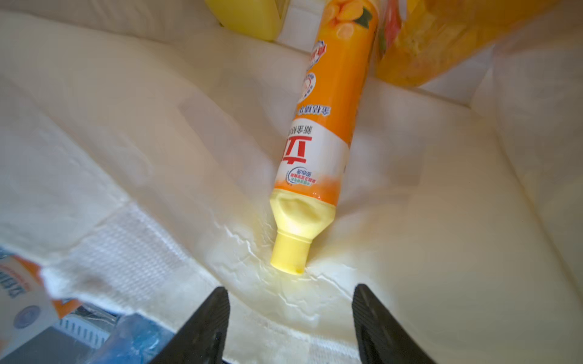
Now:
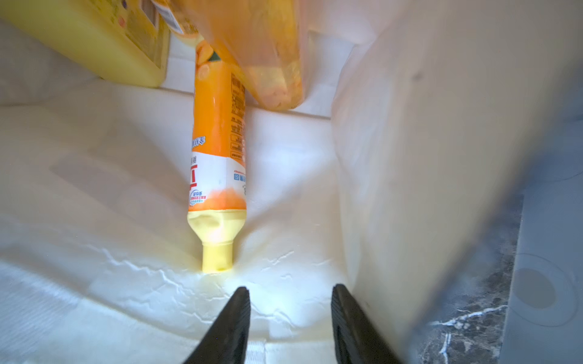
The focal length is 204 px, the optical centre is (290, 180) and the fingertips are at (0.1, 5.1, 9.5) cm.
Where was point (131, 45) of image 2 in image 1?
out of view
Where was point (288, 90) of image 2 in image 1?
[445, 59]
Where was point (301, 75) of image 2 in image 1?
[464, 43]
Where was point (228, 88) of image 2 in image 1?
[365, 53]
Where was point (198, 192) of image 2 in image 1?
[306, 171]
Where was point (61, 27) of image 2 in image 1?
out of view
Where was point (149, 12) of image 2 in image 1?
out of view
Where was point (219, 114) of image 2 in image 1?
[347, 83]
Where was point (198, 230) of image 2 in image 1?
[284, 215]
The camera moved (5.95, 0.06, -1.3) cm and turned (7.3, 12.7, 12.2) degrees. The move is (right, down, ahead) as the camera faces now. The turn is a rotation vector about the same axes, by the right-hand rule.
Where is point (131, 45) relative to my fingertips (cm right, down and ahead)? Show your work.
Same point in image 1: out of view, so can't triangulate
Depth by eye: about 18.3 cm
Right of the camera: about -14.3 cm
Down from the camera: about -11.4 cm
From the fingertips = (right, down, depth) - fingertips = (-14.3, -11.4, 18.3) - (0.1, 5.1, 9.5) = (-14.4, -16.5, 8.8) cm
Between the fingers? no
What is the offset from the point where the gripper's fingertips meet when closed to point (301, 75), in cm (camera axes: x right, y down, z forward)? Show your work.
Same point in image 1: (464, 43)
Lens distortion: small
Corrected for the turn = (464, 43) rotated by (-7.3, -12.7, -12.2) degrees = (366, 69)
Parallax in x = 366 - 301 = 65 px
Pixels from centre = 366 - 290 = 76 px
Depth = (focal length * move right - pixels from centre * move ahead) / parallax = (204 * 5.95 - 76 * (-1.3)) / 65 = (1213.8 - (-98.8)) / 65 = 1312.6 / 65 = 20.2 cm
Right of the camera: about 1.1 cm
Down from the camera: about -9.7 cm
From the fingertips = (right, down, depth) - fingertips = (1.1, -9.7, 20.2) - (0.1, 5.1, 9.5) = (1.0, -14.8, 10.7) cm
Between the fingers? no
